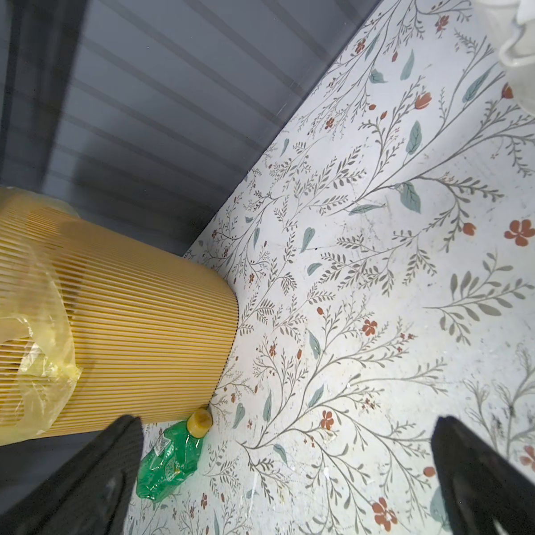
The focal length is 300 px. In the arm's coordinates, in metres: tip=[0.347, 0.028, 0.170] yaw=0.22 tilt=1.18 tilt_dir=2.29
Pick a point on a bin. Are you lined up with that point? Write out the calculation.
Bin: pixel (116, 319)
Spot straight below the gripper: (475, 427)
Offset right in the picture ~ -0.284 m
Offset up in the picture ~ 0.100 m
Picture right, in the arm's axes = (cos(yaw), sin(yaw)) = (cos(0.22), sin(0.22)) = (0.976, 0.218)
Picture up, in the arm's axes = (-sin(yaw), cos(yaw)) = (-0.218, 0.976)
Move = offset right * picture right + offset up * picture up = -0.284 * (0.976, 0.218) + 0.100 * (-0.218, 0.976) = (-0.299, 0.036) m
Target = tip + move = (0.347, 0.028) + (-0.299, 0.036) = (0.048, 0.064) m
Length of the move = sqrt((-0.299)**2 + 0.036**2) = 0.301 m
Lined up (within 0.02 m)? 0.301 >= 0.02, so no
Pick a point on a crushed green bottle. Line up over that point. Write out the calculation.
Crushed green bottle: pixel (171, 456)
Spot straight below the gripper: (475, 427)
Offset right in the picture ~ -0.398 m
Offset up in the picture ~ -0.033 m
Picture right, in the arm's axes = (cos(yaw), sin(yaw)) = (cos(0.22), sin(0.22)) = (0.976, 0.218)
Picture up, in the arm's axes = (-sin(yaw), cos(yaw)) = (-0.218, 0.976)
Move = offset right * picture right + offset up * picture up = -0.398 * (0.976, 0.218) + (-0.033) * (-0.218, 0.976) = (-0.381, -0.119) m
Target = tip + move = (0.347, 0.028) + (-0.381, -0.119) = (-0.034, -0.091) m
Length of the move = sqrt((-0.381)**2 + (-0.119)**2) = 0.399 m
Lined up already (within 0.02 m)? 0.399 >= 0.02, so no
